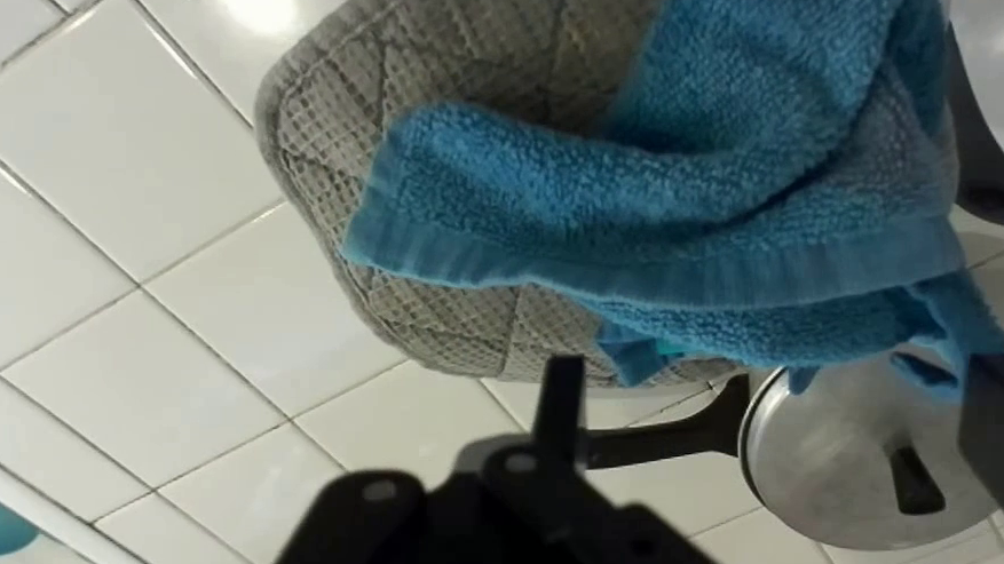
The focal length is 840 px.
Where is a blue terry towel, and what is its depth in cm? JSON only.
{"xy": [735, 222], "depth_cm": 21.3}
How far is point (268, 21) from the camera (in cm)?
36.9
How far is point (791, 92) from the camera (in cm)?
20.1
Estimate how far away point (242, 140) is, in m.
0.397
